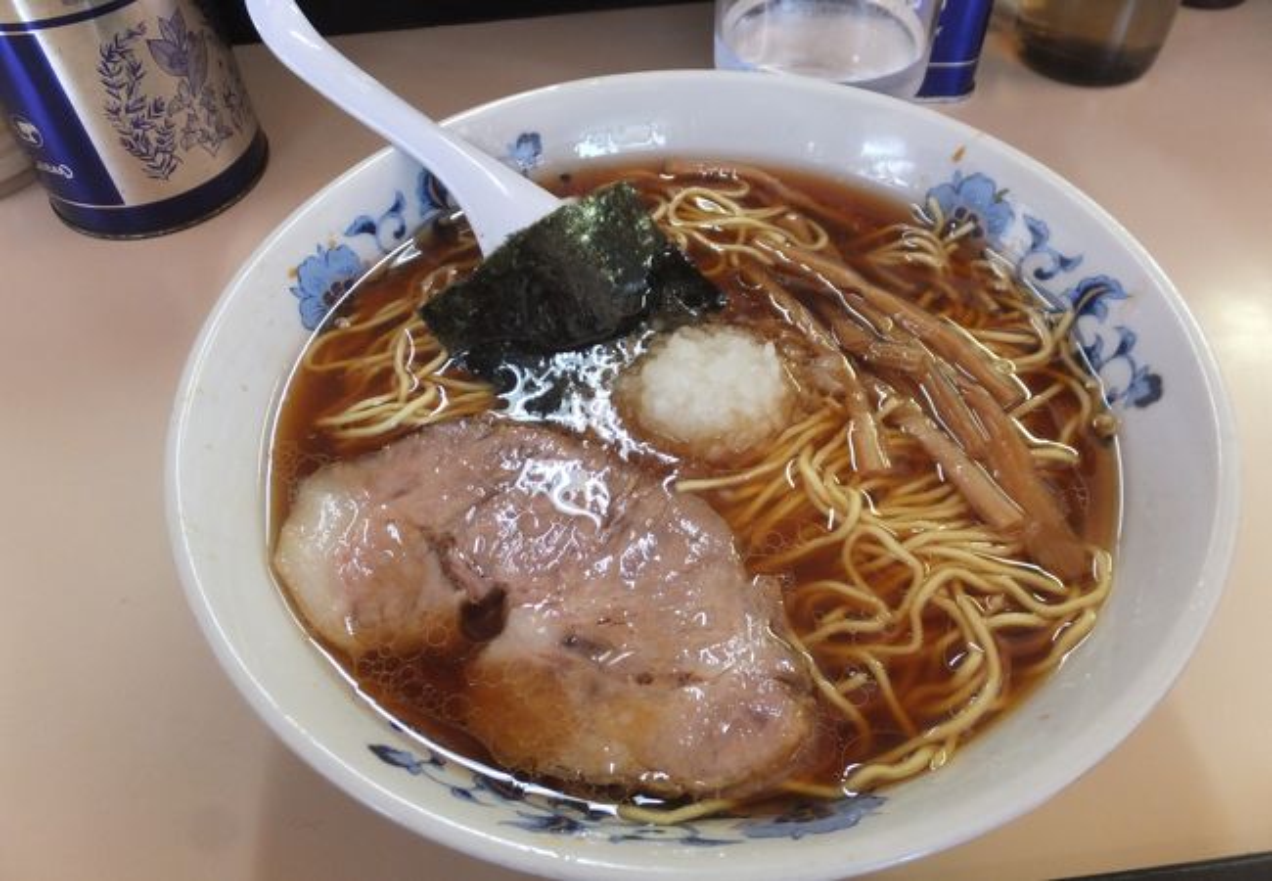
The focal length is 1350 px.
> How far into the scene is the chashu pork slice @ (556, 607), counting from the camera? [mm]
258 millimetres
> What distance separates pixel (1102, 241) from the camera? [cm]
28.5 centimetres
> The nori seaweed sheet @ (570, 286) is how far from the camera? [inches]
11.8 inches
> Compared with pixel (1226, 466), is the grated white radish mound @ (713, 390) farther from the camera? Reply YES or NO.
YES
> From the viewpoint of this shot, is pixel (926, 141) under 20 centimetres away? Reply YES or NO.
NO
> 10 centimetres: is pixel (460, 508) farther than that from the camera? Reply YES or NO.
YES
